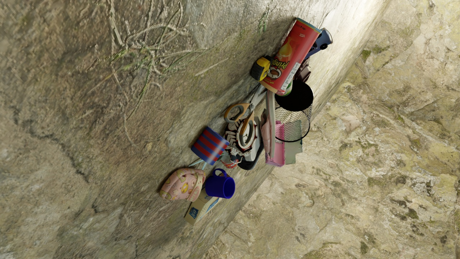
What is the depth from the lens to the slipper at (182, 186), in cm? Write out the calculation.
Edge pixels: (163, 184), (202, 184)
Physical span across the line of sight ~ 11.3 cm
Apparent span = 202 - 163 = 39 px
Focal length ~ 330 px
Distance = focal length * physical span / apparent span = 330 * 11.3 / 39 = 95.6 cm
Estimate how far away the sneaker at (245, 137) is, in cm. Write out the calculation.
Edge pixels: (252, 111), (252, 161)
Physical span across the line of sight ~ 17.8 cm
Apparent span = 161 - 111 = 50 px
Distance = focal length * physical span / apparent span = 330 * 17.8 / 50 = 117.5 cm
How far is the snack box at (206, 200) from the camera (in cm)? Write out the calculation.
Edge pixels: (224, 174), (185, 219)
Physical span across the line of sight ~ 24.5 cm
Apparent span = sqrt((224 - 185)**2 + (219 - 174)**2) = 60 px
Distance = focal length * physical span / apparent span = 330 * 24.5 / 60 = 134.8 cm
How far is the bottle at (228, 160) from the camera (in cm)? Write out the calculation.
Edge pixels: (222, 155), (236, 166)
Physical span across the line of sight ~ 6.8 cm
Apparent span = sqrt((236 - 222)**2 + (166 - 155)**2) = 18 px
Distance = focal length * physical span / apparent span = 330 * 6.8 / 18 = 124.7 cm
